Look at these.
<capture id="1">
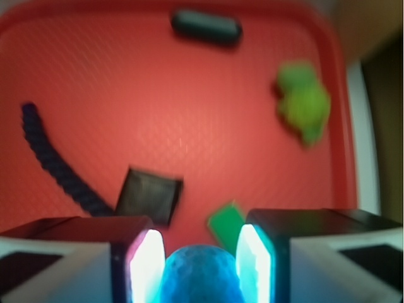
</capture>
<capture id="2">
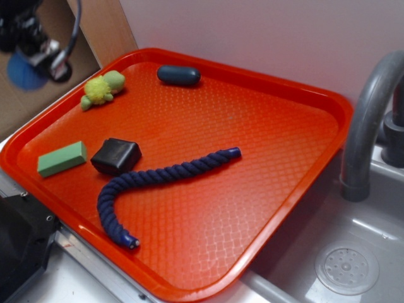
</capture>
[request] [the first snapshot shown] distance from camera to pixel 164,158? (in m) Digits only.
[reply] 0.193
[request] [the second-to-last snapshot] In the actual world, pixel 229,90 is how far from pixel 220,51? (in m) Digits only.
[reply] 0.044
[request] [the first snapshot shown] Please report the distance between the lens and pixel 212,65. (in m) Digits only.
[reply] 0.209
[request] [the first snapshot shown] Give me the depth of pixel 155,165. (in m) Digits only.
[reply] 0.192
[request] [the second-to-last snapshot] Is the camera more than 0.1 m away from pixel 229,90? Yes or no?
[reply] Yes.
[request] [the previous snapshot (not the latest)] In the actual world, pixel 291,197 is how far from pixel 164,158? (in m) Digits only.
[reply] 0.126
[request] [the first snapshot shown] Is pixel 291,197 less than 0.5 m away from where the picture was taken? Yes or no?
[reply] Yes.
